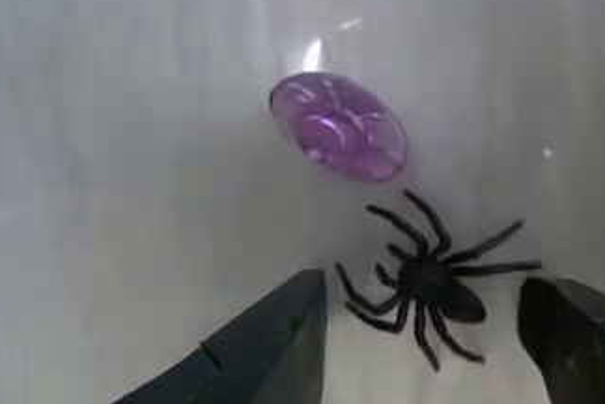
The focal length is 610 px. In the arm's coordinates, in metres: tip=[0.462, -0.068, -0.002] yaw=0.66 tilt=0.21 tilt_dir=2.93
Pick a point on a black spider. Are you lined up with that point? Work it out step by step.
Black spider: pixel (426, 288)
Where the gripper would land: (446, 304)
Error right in the image ≈ -0.003 m
Error up in the image ≈ 0.004 m
Image right, in the arm's axes = (cos(yaw), sin(yaw)) = (cos(0.66), sin(0.66)) = (0.790, 0.613)
Image up, in the arm's axes = (-sin(yaw), cos(yaw)) = (-0.613, 0.790)
Move = error right × image right + error up × image up = -0.003 × (0.790, 0.613) + 0.004 × (-0.613, 0.790) = (-0.005, 0.001) m
Target = tip + move = (0.462, -0.068) + (-0.005, 0.001) = (0.457, -0.067) m
Length of the move = √((-0.005)² + 0.001²) = 0.005 m
Lined up (within 0.02 m)? 0.005 < 0.02, so yes
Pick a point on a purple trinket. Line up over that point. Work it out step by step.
Purple trinket: pixel (338, 128)
Where the gripper would land: (446, 304)
Error right in the image ≈ -0.017 m
Error up in the image ≈ 0.031 m
Image right, in the arm's axes = (cos(yaw), sin(yaw)) = (cos(0.66), sin(0.66)) = (0.790, 0.613)
Image up, in the arm's axes = (-sin(yaw), cos(yaw)) = (-0.613, 0.790)
Move = error right × image right + error up × image up = -0.017 × (0.790, 0.613) + 0.031 × (-0.613, 0.790) = (-0.032, 0.014) m
Target = tip + move = (0.462, -0.068) + (-0.032, 0.014) = (0.430, -0.054) m
Length of the move = √((-0.032)² + 0.014²) = 0.035 m
Already lined up (within 0.02 m)? 0.035 ≥ 0.02, so no
